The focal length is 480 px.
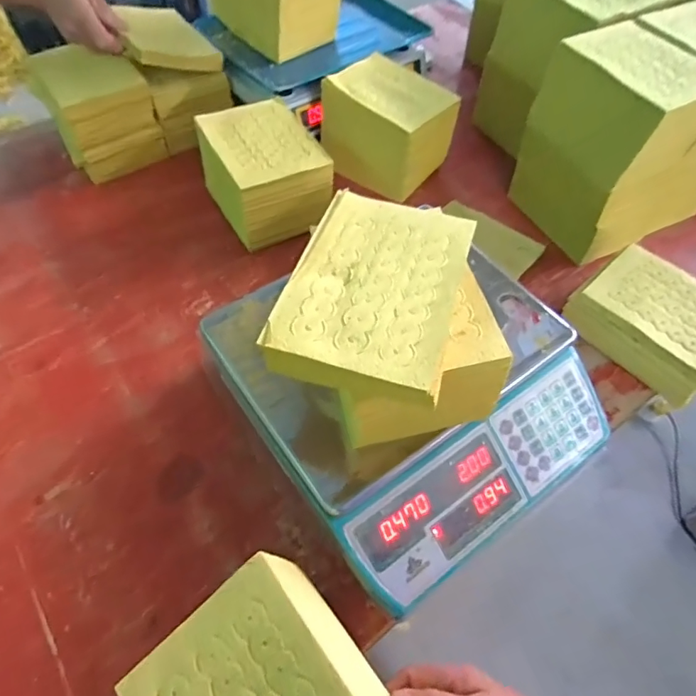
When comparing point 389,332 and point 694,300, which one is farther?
point 694,300

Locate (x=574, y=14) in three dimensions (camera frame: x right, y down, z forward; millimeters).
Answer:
(277, -408, 591)

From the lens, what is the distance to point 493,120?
0.771m

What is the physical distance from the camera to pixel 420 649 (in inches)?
49.46

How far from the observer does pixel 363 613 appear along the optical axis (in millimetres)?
427

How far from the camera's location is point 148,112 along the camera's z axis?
0.692m

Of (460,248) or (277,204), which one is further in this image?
(277,204)

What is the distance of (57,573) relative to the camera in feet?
1.422

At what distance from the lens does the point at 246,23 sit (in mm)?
730

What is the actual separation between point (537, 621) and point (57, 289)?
4.459 ft

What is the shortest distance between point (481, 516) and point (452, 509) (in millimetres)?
30

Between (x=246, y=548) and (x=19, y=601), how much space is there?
19.9cm

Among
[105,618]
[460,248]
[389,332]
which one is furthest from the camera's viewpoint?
[105,618]

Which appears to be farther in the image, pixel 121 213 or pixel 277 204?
pixel 121 213

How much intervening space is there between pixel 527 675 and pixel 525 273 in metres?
1.158

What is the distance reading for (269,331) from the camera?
1.062 feet

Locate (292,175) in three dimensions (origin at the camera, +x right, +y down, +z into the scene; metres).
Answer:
(-0.066, -0.206, 0.577)

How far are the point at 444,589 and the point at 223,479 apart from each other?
1.069m

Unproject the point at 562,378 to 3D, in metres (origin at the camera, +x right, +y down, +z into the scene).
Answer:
(0.212, 0.030, 0.474)

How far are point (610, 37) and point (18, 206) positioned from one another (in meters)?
0.794

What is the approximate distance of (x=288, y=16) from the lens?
671 millimetres

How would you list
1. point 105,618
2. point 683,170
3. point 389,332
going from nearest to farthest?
point 389,332, point 105,618, point 683,170

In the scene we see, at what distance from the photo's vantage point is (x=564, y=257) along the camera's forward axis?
0.658 m
